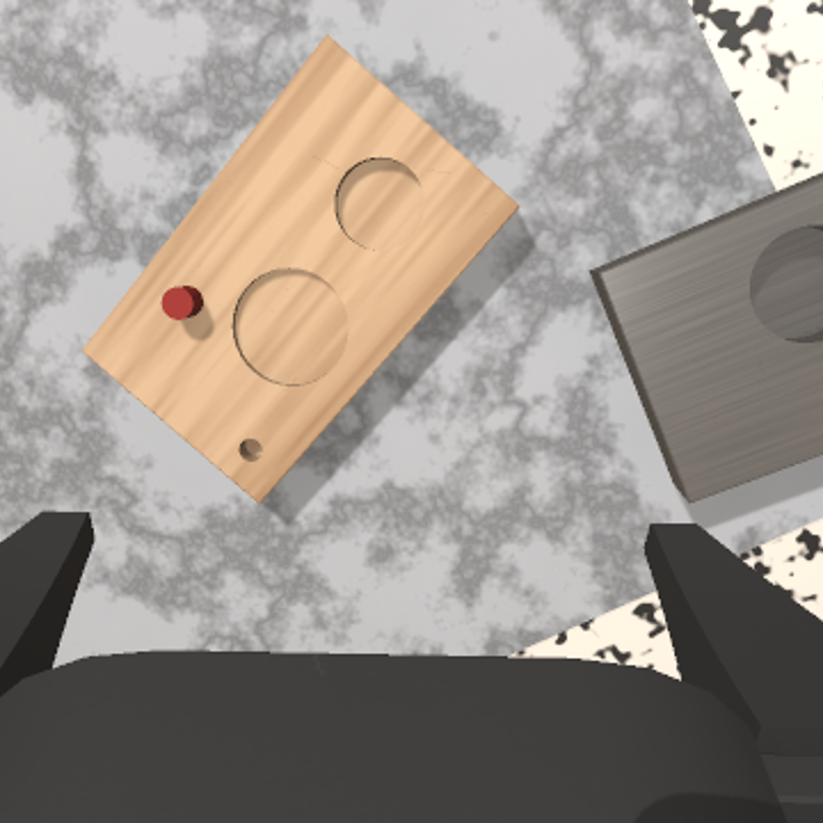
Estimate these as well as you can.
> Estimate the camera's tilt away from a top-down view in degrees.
11 deg
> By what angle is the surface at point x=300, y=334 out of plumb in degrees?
90 deg
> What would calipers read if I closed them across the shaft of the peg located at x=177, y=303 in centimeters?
1 cm
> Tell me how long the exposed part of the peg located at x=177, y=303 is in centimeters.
1 cm
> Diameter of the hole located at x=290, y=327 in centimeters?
3 cm
